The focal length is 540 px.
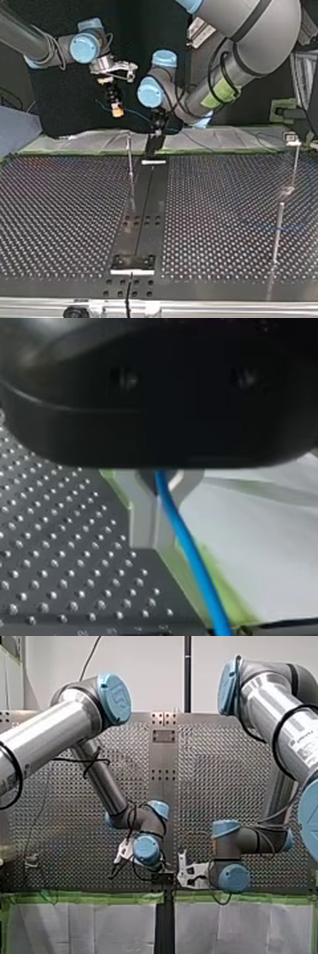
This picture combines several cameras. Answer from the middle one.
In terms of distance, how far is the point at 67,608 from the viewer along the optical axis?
1.078 ft

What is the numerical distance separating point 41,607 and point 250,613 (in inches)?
6.30

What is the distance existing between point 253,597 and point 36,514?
17.9cm

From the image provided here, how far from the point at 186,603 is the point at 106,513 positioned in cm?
10.7

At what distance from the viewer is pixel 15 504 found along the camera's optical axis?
39.9 cm

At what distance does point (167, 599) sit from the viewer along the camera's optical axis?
371mm

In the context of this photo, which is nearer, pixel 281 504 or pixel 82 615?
pixel 82 615

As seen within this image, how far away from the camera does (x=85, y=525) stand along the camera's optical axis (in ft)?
1.35

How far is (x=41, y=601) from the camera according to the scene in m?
0.32

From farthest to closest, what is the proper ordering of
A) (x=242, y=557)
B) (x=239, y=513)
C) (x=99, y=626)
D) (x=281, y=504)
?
1. (x=281, y=504)
2. (x=239, y=513)
3. (x=242, y=557)
4. (x=99, y=626)

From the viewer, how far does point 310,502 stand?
0.65 metres

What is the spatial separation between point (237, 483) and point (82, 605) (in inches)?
12.55

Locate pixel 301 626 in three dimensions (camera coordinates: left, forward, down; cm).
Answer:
(-11.0, 42.5, 11.7)

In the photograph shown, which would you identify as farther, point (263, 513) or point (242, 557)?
point (263, 513)

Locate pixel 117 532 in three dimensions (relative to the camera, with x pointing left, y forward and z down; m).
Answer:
(0.033, 0.422, 0.044)

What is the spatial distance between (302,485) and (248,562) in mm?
259

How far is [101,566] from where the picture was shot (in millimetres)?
379

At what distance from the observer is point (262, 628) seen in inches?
15.34

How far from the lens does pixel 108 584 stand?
0.36 metres

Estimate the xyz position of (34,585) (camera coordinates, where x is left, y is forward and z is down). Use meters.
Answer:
(0.079, 0.333, 0.069)

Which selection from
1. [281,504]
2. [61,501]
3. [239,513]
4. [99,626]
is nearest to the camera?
[99,626]

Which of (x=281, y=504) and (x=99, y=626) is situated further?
(x=281, y=504)

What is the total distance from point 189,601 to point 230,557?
0.294 feet
